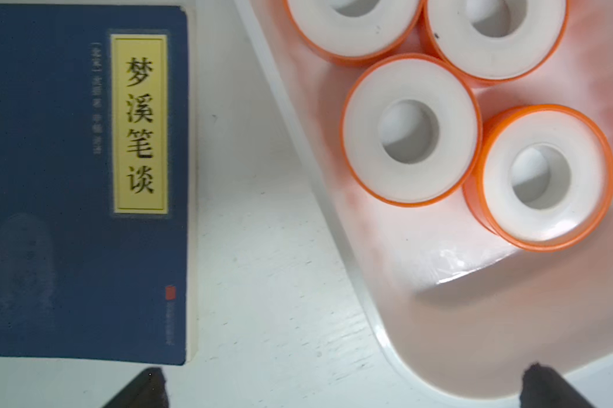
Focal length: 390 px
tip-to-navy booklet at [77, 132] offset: 15.3 cm left, 0.6 cm up, 13.8 cm forward.
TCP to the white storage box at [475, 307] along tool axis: 9.7 cm.
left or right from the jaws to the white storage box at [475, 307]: Right.
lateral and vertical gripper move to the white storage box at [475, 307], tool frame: 6.4 cm right, 7.4 cm down.
